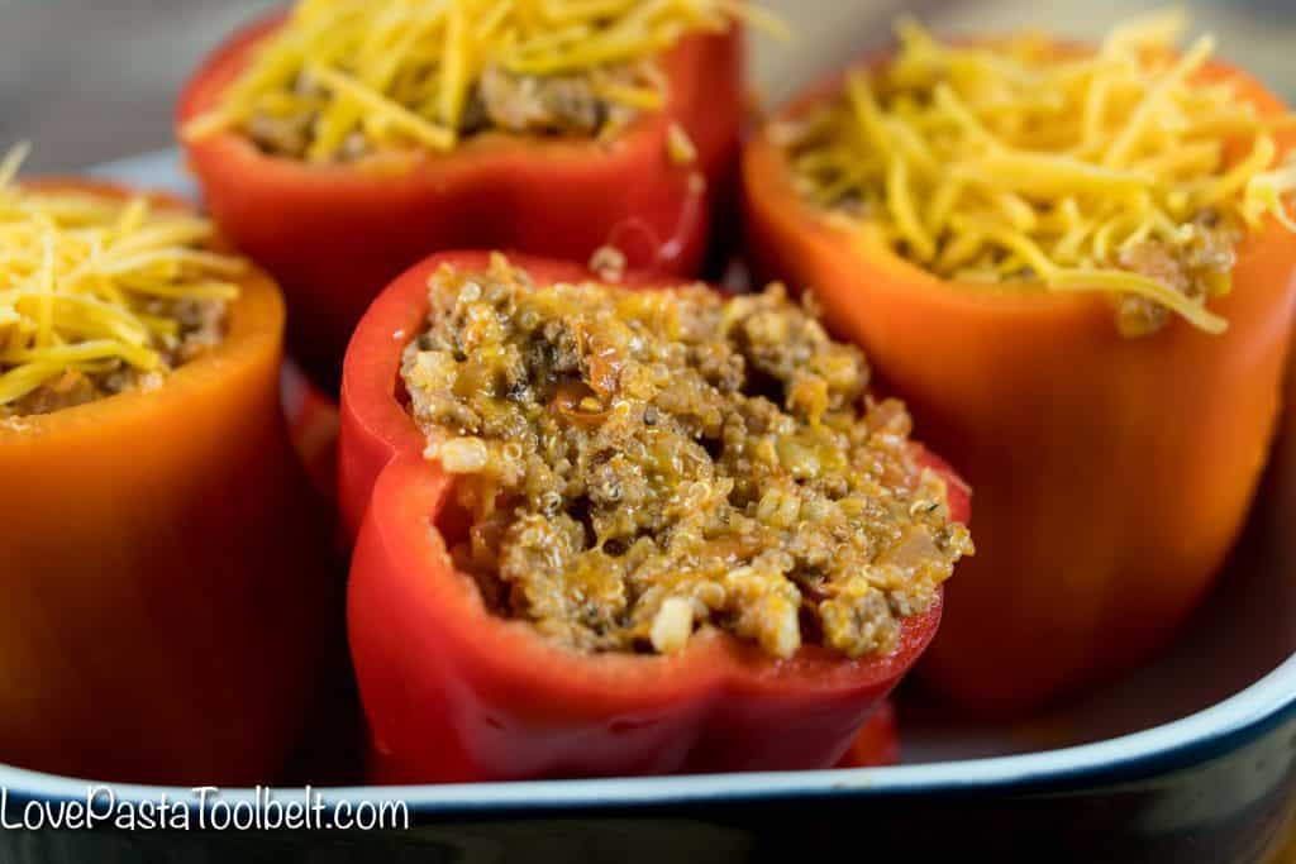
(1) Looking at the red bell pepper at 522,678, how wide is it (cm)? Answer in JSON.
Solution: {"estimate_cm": 6.9}
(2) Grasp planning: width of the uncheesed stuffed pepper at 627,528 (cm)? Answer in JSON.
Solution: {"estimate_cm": 7.9}
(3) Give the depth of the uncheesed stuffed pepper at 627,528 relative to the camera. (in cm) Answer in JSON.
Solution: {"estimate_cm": 26.7}
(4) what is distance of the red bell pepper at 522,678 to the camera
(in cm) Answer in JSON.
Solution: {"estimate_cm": 25.1}
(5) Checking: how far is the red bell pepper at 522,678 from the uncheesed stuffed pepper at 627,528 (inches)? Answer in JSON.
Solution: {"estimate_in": 1.0}
